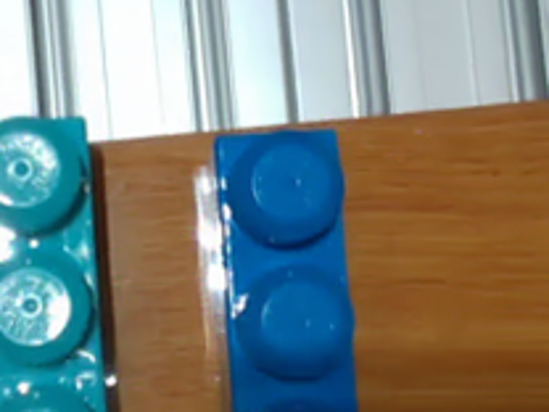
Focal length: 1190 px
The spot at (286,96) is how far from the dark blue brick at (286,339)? Roughly 90 mm.
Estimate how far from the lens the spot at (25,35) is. Depth: 336 mm.
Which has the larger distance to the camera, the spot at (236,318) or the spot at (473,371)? That would be the spot at (473,371).
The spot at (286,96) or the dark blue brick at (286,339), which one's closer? Closer: the dark blue brick at (286,339)
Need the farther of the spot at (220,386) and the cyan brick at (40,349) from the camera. I think the spot at (220,386).
